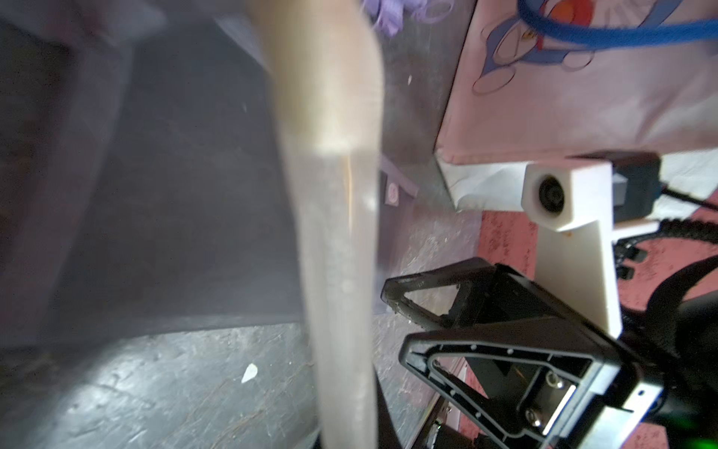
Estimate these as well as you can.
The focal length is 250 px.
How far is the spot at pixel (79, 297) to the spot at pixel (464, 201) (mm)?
415 millimetres
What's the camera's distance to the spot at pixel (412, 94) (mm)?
238 millimetres
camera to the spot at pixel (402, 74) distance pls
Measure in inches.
8.5 inches
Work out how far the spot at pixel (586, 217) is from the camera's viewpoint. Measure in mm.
124 millimetres
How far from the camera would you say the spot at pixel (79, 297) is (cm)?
7.7 centimetres
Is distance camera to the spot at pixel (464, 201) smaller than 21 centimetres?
no
